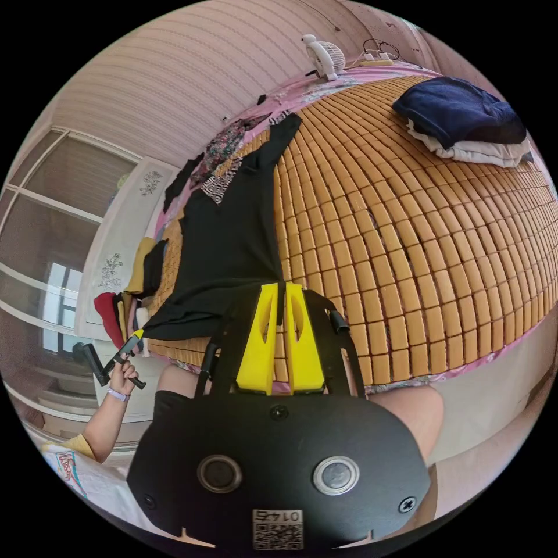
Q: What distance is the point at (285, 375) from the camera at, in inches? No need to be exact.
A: 8
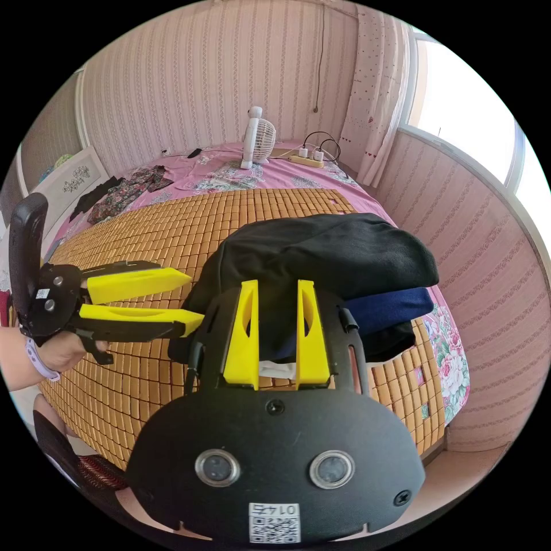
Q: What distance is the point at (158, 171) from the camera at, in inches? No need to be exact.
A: 27
